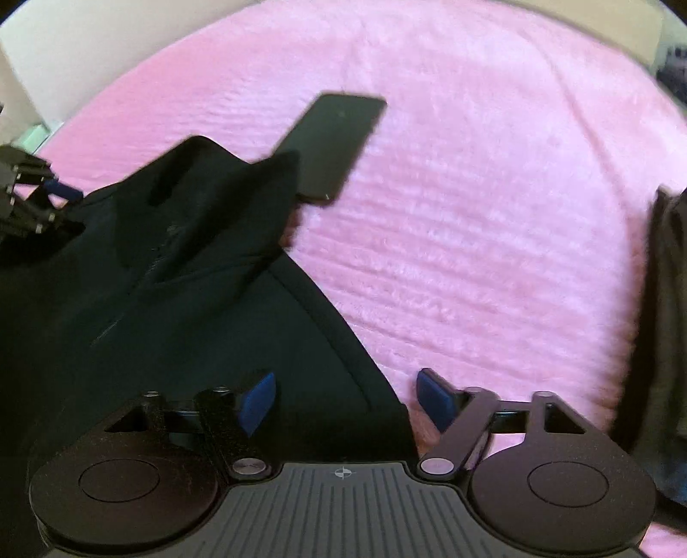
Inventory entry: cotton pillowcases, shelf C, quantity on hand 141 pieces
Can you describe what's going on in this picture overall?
A gripper with blue-tipped fingers is at the bottom of the view, above a pink fabric surface. A crumpled dark cloth covers much of the left side, with a flat dark rectangular object lying by its upper edge. More dark material is at the right edge, and the background is blurry.
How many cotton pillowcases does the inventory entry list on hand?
The entry lists 141 pieces on hand.
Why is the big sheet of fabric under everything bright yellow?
It's pink, not yellow.
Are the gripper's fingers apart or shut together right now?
Apart; it's open.
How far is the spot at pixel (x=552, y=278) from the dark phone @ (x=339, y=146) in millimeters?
226 millimetres.
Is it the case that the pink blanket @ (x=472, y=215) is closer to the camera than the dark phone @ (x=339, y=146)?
Yes.
